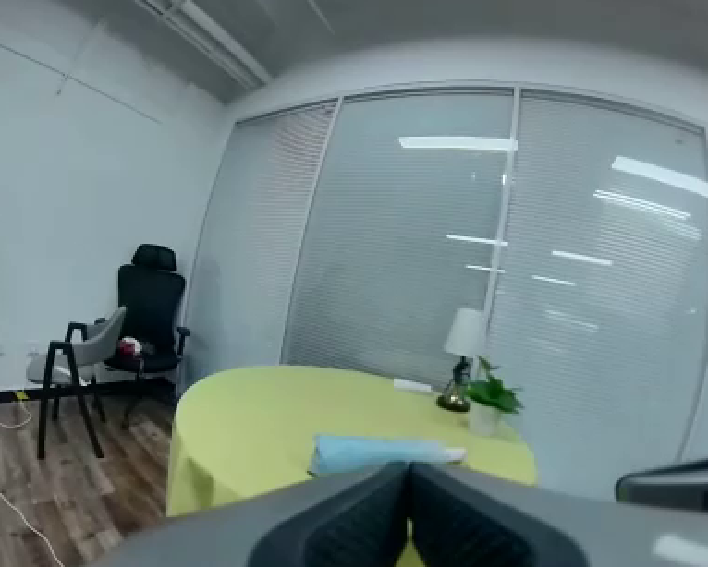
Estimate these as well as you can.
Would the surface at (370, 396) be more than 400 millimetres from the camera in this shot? Yes.
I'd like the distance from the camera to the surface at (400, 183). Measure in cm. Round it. About 146 centimetres.
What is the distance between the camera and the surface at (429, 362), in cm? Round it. About 122 centimetres.
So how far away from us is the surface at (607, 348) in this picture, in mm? About 871 millimetres.
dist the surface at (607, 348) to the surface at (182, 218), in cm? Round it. About 291 centimetres.
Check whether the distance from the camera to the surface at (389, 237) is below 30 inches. No.
